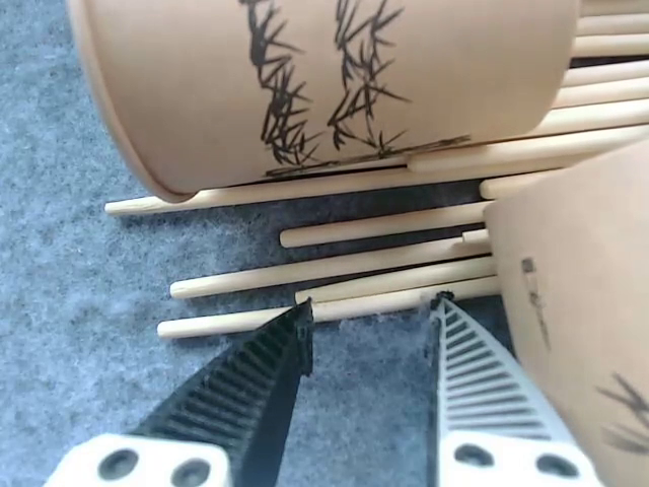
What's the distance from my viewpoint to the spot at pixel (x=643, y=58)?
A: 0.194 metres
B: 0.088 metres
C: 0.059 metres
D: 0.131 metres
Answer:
D
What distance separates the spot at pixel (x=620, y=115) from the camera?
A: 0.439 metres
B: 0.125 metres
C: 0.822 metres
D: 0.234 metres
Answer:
B
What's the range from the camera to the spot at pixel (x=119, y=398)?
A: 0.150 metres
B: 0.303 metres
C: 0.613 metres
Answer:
A
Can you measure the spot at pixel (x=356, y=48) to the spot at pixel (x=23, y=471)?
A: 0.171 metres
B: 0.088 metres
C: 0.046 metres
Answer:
A
